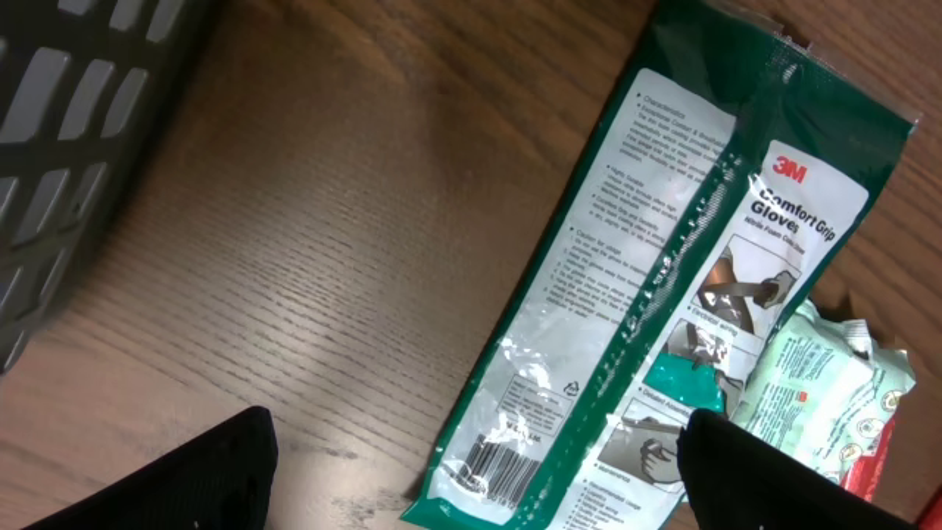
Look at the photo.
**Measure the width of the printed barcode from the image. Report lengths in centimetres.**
Somewhere near 3.5 centimeters.

